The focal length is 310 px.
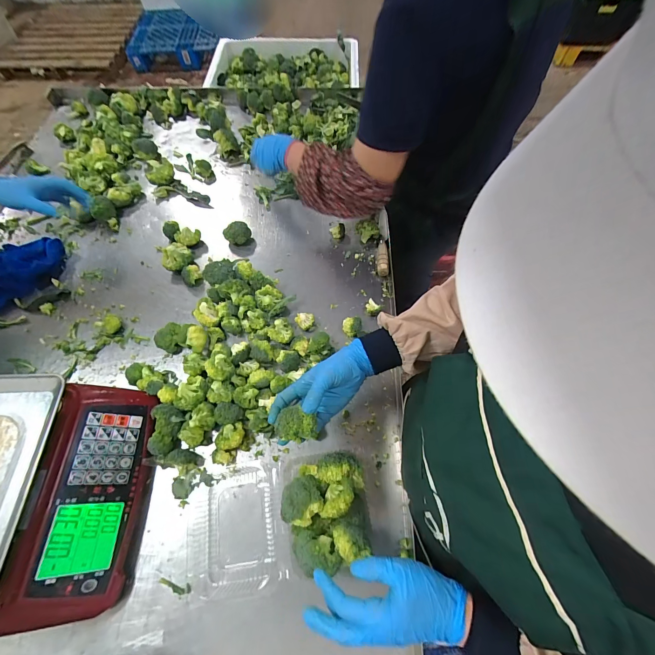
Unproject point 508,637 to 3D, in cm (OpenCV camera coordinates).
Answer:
(17.5, 30.1, 30.2)

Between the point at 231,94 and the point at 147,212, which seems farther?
the point at 231,94

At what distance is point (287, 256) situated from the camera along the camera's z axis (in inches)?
29.22

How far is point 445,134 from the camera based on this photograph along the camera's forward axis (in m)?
0.53

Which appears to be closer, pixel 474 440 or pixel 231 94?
pixel 474 440

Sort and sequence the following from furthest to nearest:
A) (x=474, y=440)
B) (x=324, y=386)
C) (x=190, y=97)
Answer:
(x=190, y=97)
(x=324, y=386)
(x=474, y=440)

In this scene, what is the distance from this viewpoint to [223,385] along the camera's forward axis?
581mm

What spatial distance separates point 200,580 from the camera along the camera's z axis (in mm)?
467

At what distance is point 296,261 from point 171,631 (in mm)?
681

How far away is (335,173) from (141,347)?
52.6 centimetres

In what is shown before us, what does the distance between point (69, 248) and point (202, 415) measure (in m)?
0.59

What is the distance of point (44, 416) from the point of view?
0.47 metres

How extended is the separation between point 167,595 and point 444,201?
86.1 centimetres

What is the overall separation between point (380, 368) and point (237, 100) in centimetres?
97.8

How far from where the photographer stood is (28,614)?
0.40 m

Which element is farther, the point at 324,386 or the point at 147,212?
the point at 147,212

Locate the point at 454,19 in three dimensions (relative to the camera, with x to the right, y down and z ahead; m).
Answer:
(0.147, -0.356, 0.361)

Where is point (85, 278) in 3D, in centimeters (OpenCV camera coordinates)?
(-55.6, -11.3, 71.6)

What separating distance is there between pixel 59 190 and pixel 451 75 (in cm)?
80.1

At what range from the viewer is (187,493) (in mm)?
527

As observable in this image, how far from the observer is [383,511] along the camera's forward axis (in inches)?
21.78

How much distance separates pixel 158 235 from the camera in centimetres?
80.2

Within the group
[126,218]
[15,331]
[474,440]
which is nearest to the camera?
[474,440]
